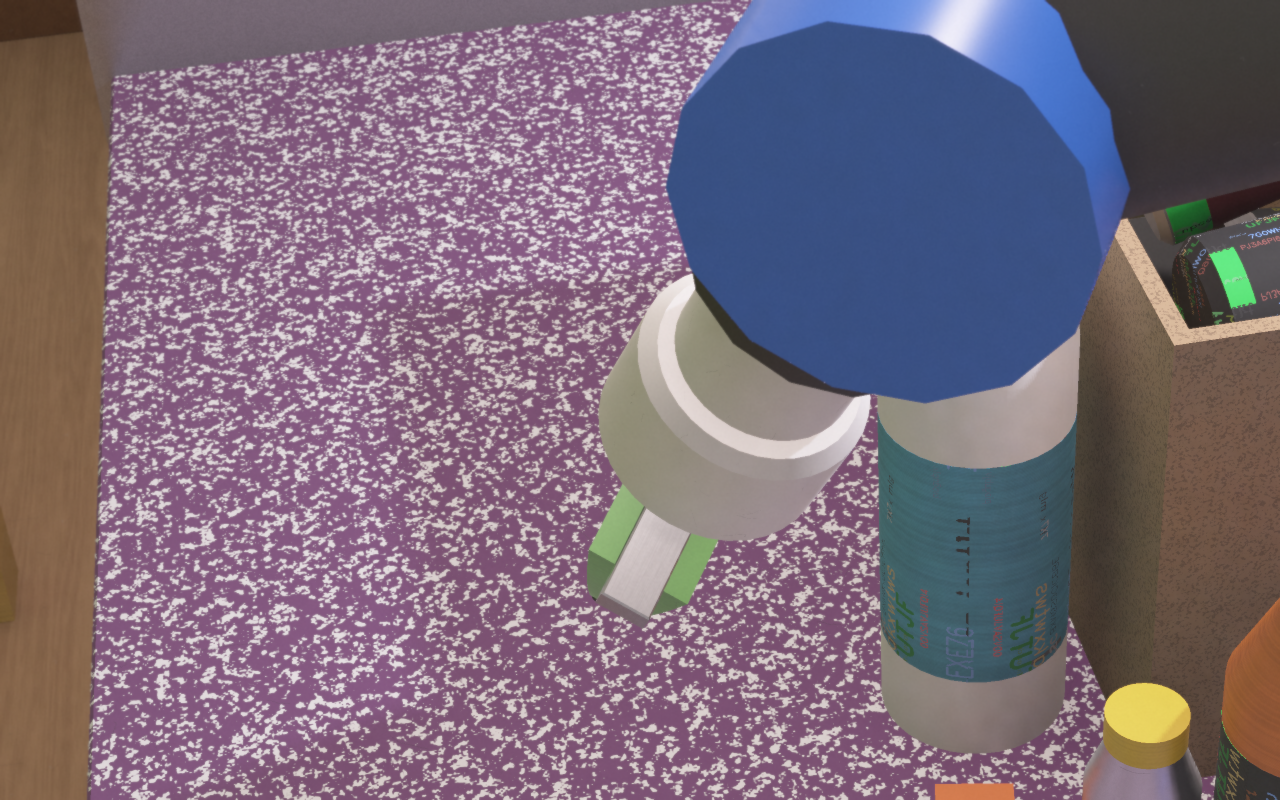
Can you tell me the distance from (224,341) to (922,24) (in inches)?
34.28

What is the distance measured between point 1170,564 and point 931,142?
1.632 ft

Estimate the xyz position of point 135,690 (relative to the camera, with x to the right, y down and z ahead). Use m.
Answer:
(-0.217, 0.125, 1.158)

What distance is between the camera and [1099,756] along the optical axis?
96.4cm

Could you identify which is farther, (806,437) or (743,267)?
(806,437)

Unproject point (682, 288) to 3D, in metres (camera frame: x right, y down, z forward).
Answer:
(0.011, -0.029, 0.690)

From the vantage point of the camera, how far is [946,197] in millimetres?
547

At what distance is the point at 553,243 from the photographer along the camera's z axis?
1407 millimetres

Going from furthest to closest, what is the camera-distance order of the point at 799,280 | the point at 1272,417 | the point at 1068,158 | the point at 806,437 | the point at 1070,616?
the point at 1070,616 > the point at 1272,417 > the point at 806,437 > the point at 799,280 > the point at 1068,158

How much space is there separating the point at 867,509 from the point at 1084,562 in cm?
13.4

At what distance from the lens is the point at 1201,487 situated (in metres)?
0.983

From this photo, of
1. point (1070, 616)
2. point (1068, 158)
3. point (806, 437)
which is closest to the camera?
point (1068, 158)

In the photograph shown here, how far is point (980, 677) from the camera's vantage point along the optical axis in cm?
107.0

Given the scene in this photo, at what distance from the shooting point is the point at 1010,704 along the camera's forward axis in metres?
1.081

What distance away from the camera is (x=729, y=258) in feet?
1.890

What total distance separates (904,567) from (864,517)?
164 mm

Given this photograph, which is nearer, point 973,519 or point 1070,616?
point 973,519

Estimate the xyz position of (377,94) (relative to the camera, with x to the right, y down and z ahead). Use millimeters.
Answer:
(-150, -174, 1538)

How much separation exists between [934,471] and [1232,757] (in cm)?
15.6

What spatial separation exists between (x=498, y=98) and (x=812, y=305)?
3.178 ft

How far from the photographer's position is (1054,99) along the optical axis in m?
0.532

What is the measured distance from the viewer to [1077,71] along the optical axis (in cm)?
54.3
